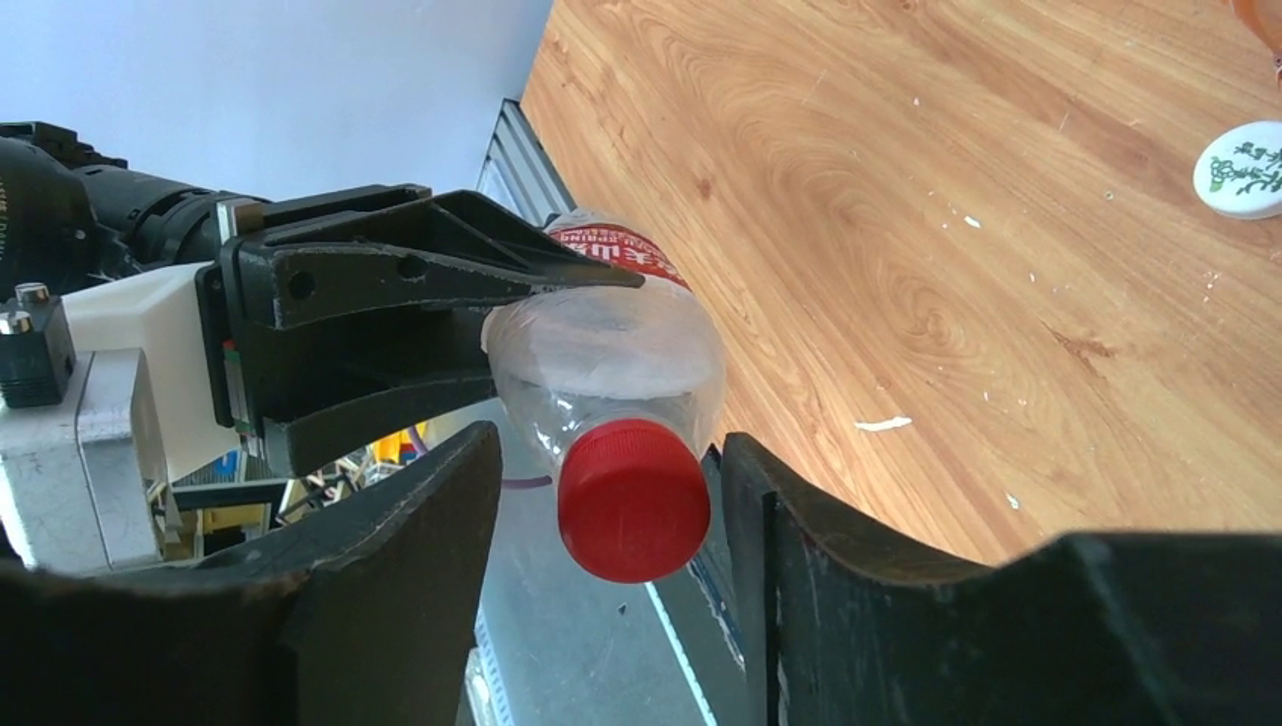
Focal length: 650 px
Prompt: Compared with the red cap seen at (634, 507), is the white cap seen at (1240, 165) on the right or the left in the picture?
Response: Right.

Prompt: Along the camera's depth axis, is the white cap seen at (1240, 165) closer or farther than the red cap seen at (634, 507)?
Response: Farther.

Prompt: If the robot picked up the white cap seen at (1240, 165), which way would it have to carry it in the image to reach the red cap seen at (634, 507), down or up?
Response: Down.

Prompt: Hey, can you tell me if the red cap seen at (634, 507) is narrower than 5 cm? (yes/no)
Response: Yes.

